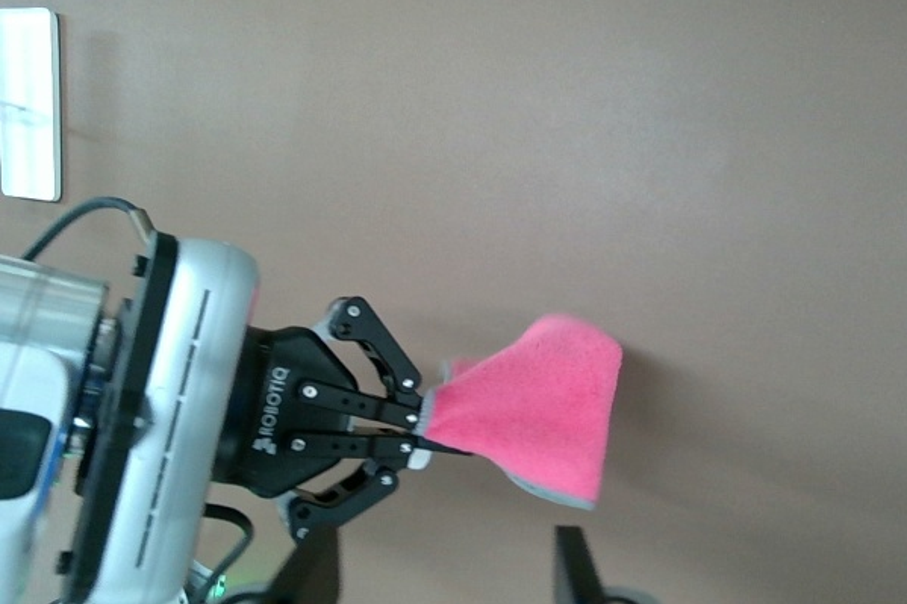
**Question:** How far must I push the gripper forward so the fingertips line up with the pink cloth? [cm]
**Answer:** To be level with the pink cloth, the gripper must still advance 18cm.

